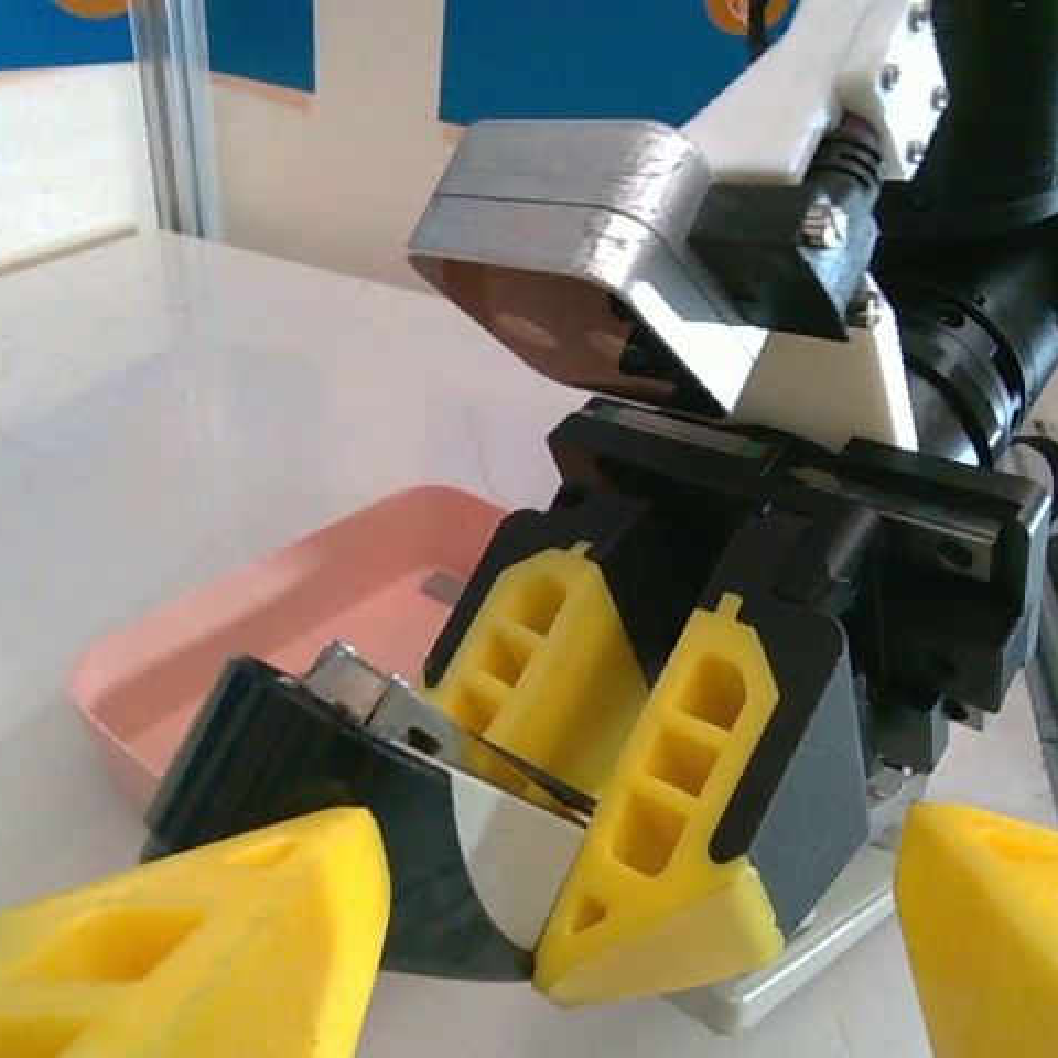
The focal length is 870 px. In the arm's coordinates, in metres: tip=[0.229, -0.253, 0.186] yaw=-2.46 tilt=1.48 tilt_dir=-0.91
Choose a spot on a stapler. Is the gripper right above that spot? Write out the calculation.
Stapler: at (247, 750)
Where the gripper would land: below the picture
Error right in the picture: about -0.042 m
Error up in the picture: about 0.003 m
Picture right, in the arm's axes = (cos(yaw), sin(yaw)) = (cos(-2.46), sin(-2.46)) = (-0.777, -0.630)
Picture up, in the arm's axes = (-sin(yaw), cos(yaw)) = (0.630, -0.777)
Move = error right * picture right + error up * picture up = -0.042 * (-0.777, -0.630) + 0.003 * (0.630, -0.777) = (0.035, 0.024) m
Goal = tip + move = (0.229, -0.253) + (0.035, 0.024) = (0.264, -0.229) m
Length of the move = sqrt(0.035^2 + 0.024^2) = 0.042 m
Lined up (within 0.02 m)? 0.042 >= 0.02, so no
